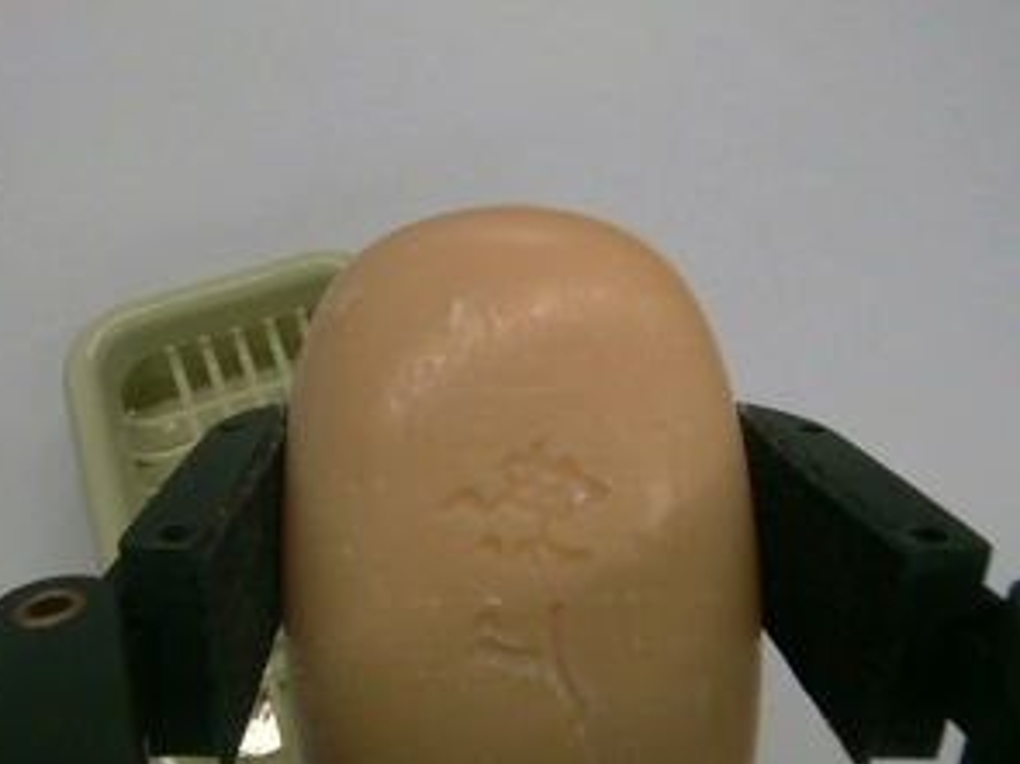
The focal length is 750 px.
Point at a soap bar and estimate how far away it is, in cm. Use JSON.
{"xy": [520, 561], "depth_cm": 7.4}
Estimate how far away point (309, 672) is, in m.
0.08
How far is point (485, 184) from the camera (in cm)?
25.2
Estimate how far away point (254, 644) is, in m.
0.08
